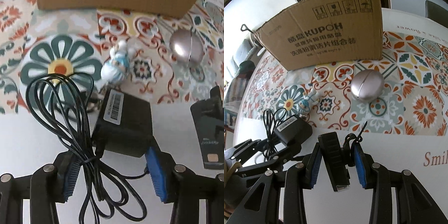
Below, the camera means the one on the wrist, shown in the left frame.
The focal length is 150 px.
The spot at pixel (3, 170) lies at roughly 0.113 m from the camera.
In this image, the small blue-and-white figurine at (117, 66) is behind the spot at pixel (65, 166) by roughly 0.053 m.
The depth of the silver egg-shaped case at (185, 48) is 0.162 m.
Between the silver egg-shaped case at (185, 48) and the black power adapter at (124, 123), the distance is 0.133 m.
